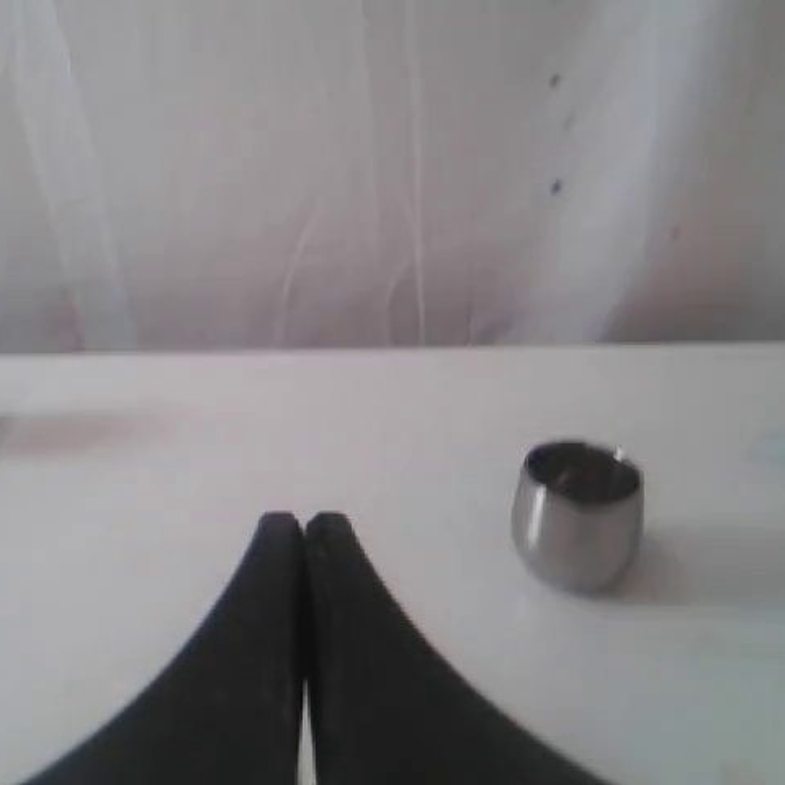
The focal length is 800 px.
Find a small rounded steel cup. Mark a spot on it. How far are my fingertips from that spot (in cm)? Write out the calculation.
Where the fingertips would meet: pixel (302, 571), depth ≈ 12.0 cm
Small rounded steel cup: pixel (576, 514), depth ≈ 45.8 cm
Forward = object depth - fingertip depth = 45.8 - 12.0 = 33.8 cm
Right of the fingertips ≈ 16.0 cm
Down from the fingertips ≈ 5.8 cm
Straight-line distance = √(forward² + right² + down²) = √(33.8² + 16.0² + 5.8²) = 37.8 cm
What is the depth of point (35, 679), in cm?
45.9
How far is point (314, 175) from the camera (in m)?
0.812
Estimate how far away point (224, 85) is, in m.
0.776
